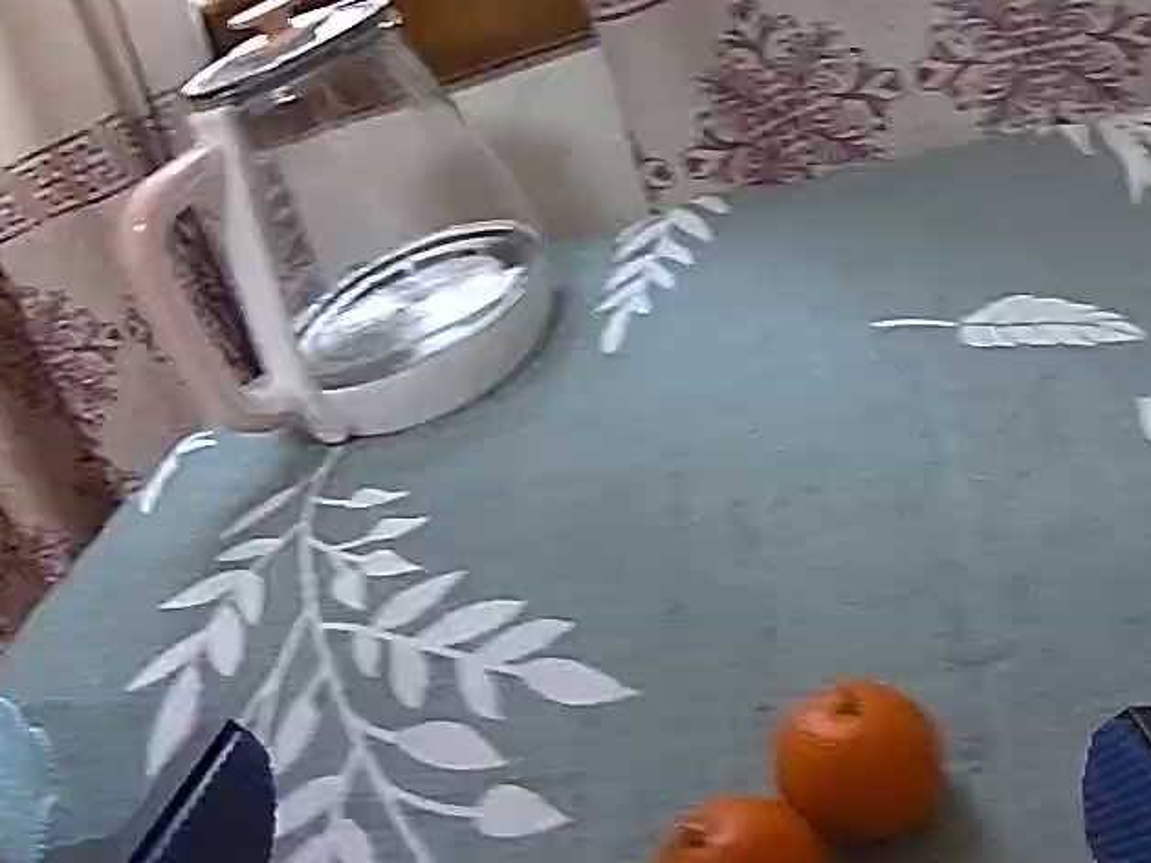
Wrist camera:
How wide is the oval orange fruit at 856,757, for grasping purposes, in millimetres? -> 39 millimetres
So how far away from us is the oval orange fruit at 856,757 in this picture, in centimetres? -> 24.8 centimetres
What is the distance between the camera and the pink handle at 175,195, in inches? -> 18.0 inches
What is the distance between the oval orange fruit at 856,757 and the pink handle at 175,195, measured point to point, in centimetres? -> 37.8 centimetres
